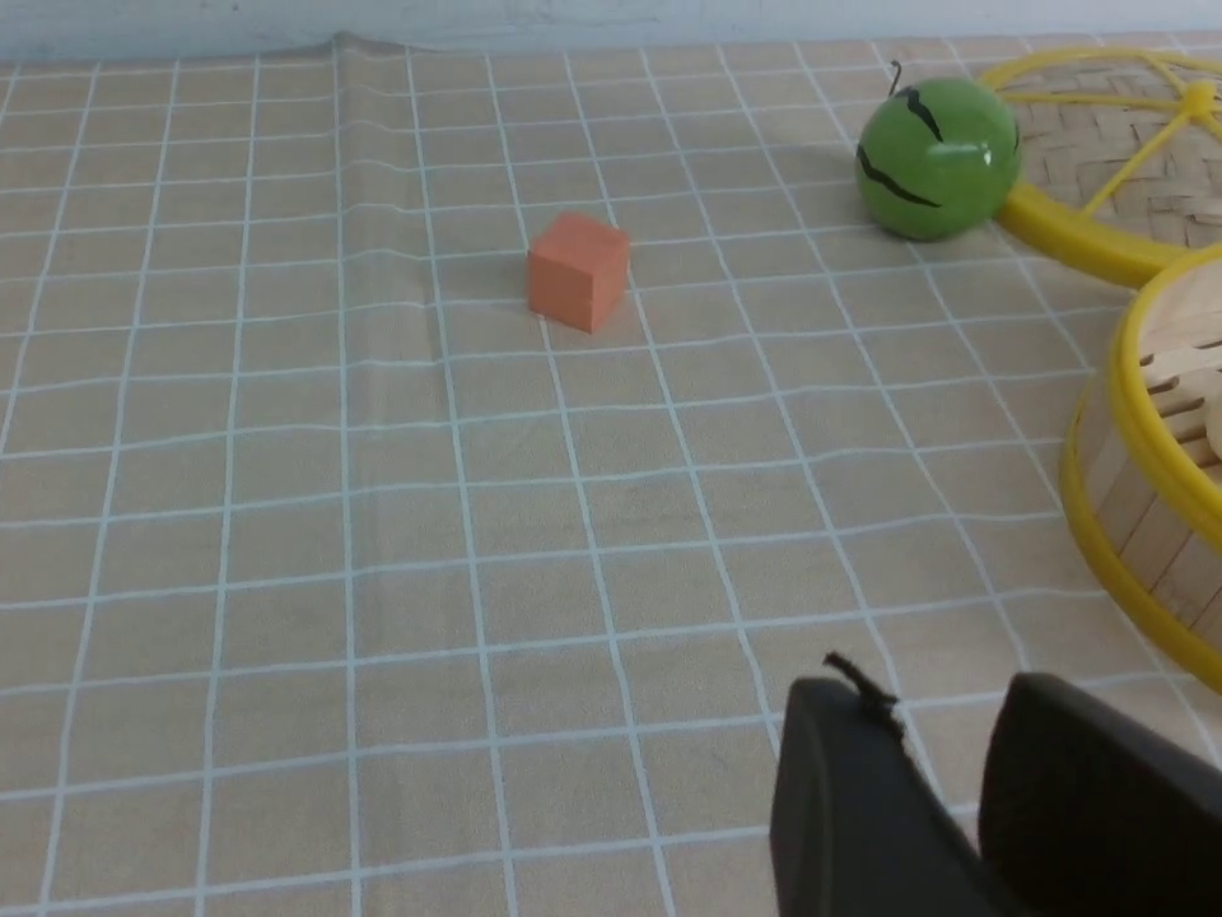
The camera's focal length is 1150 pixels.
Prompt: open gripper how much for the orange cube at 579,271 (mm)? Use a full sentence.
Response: The true width of the orange cube at 579,271 is 49 millimeters.

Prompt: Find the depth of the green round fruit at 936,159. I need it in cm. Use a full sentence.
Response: The green round fruit at 936,159 has a depth from the camera of 53.6 centimeters.

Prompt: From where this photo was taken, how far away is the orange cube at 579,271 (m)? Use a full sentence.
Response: The orange cube at 579,271 appears at a camera distance of 0.506 meters.

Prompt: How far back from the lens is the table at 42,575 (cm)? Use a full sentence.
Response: The table at 42,575 has a depth from the camera of 43.9 centimeters.

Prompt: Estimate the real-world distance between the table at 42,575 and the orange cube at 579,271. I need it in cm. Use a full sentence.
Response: As the crow flies, the table at 42,575 to the orange cube at 579,271 is 25.5 centimeters.

